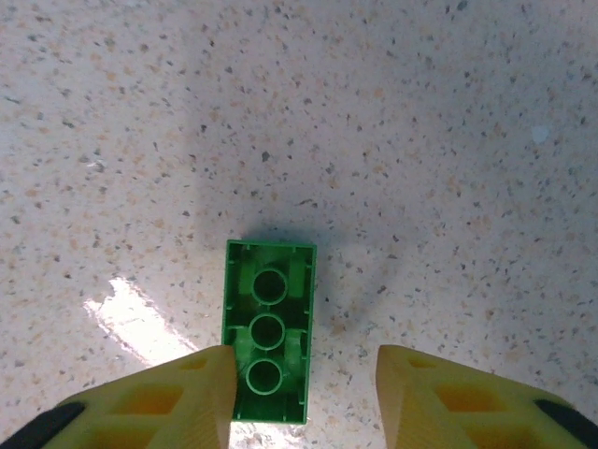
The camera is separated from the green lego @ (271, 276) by 0.136 m.
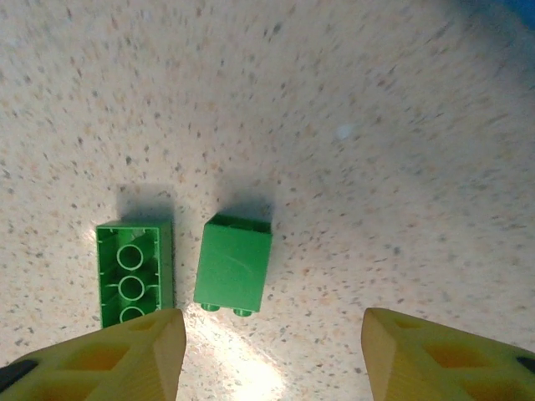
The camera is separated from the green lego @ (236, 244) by 0.150 m.
